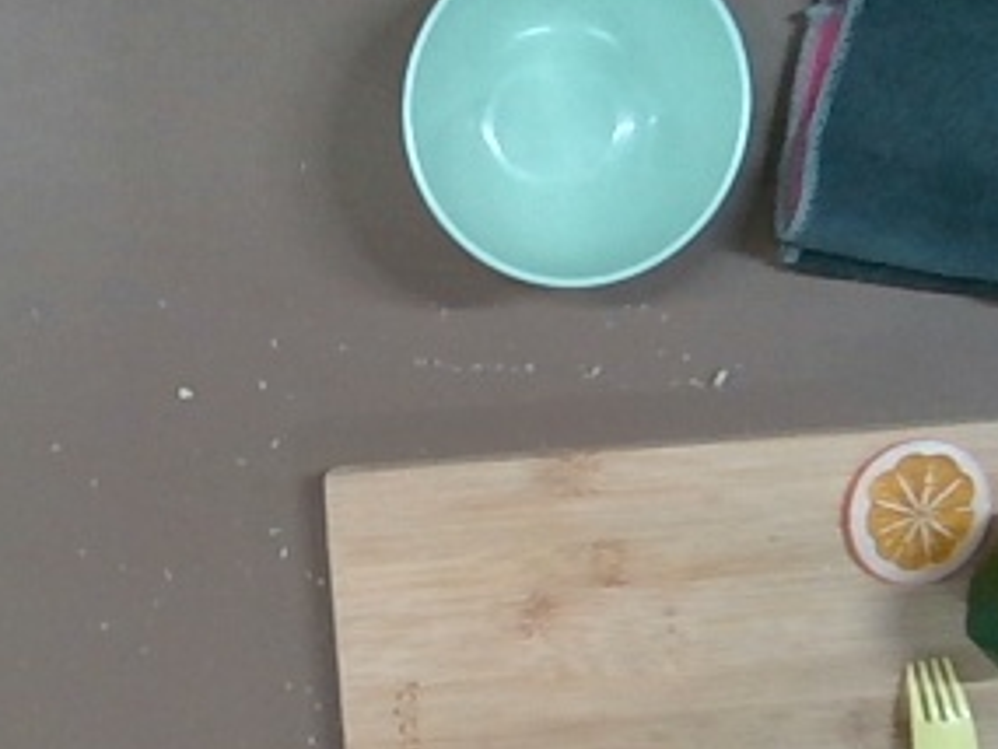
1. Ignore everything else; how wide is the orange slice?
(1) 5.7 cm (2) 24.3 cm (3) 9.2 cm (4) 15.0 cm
(1)
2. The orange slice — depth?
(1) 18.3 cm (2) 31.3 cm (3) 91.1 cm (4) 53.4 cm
(4)
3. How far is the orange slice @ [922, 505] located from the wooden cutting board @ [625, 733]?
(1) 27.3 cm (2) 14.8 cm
(2)
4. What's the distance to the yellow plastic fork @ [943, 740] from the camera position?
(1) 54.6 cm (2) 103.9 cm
(1)
